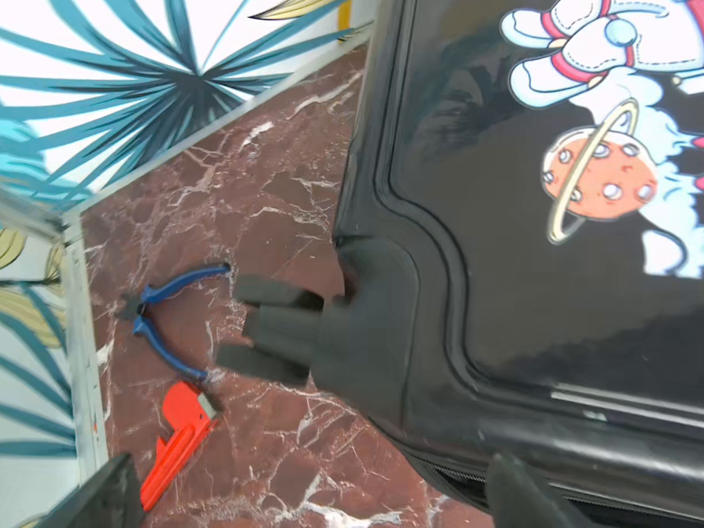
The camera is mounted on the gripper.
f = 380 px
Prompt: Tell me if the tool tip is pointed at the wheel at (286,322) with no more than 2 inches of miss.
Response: Yes

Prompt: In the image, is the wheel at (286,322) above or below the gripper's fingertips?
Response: Above

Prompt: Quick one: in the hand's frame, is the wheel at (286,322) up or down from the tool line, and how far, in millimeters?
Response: Down: 28 millimeters

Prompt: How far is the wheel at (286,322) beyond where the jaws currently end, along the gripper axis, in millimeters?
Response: Approximately 90 millimeters

